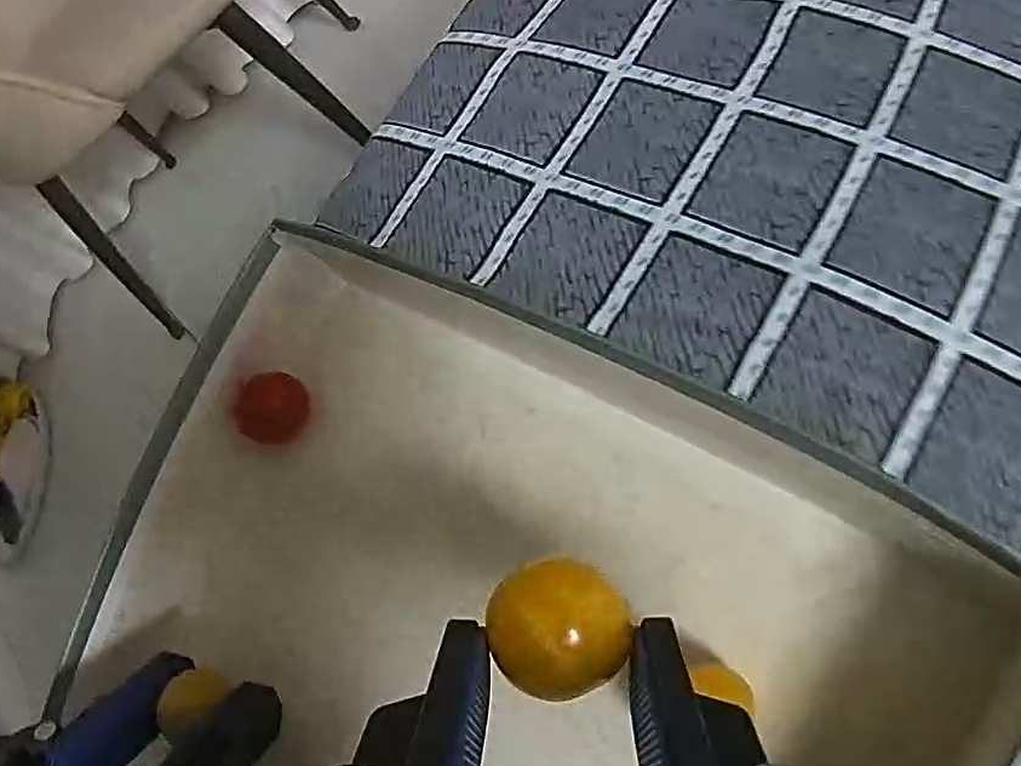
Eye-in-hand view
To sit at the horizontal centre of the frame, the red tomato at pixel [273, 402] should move right.
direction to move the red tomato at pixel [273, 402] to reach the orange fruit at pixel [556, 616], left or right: right
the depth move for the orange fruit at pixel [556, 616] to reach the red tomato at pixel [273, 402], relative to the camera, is farther
